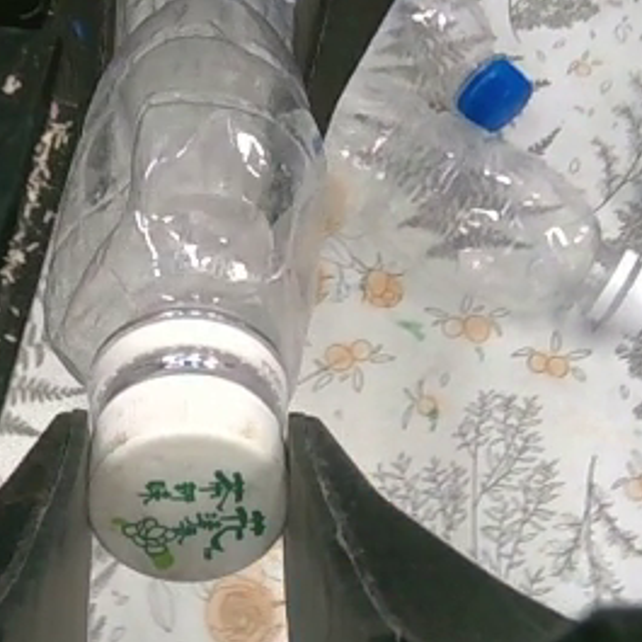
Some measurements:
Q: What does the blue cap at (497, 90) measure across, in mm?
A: 29 mm
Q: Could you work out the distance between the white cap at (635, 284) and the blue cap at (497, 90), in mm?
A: 106 mm
